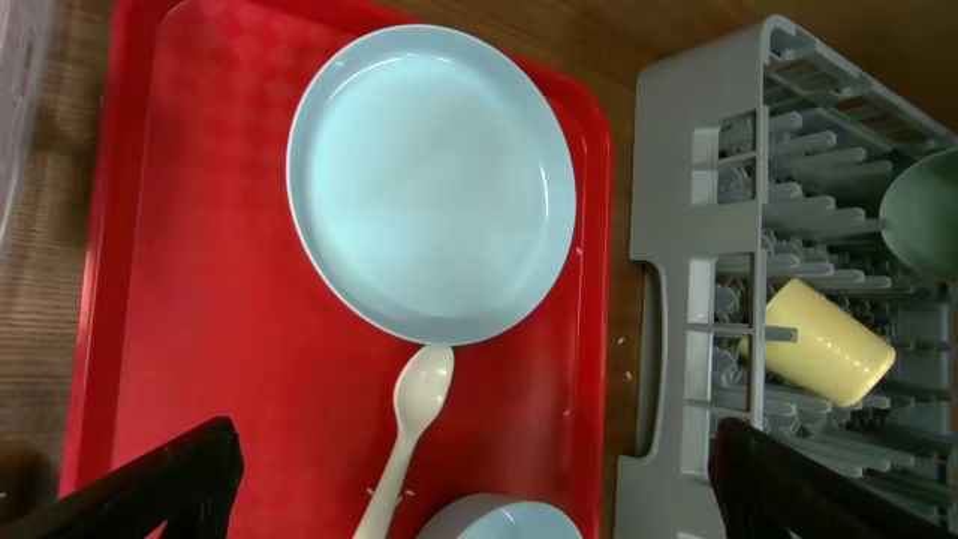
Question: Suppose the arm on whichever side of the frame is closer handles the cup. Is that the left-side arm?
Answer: no

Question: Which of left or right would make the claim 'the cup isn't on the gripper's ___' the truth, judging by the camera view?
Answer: left

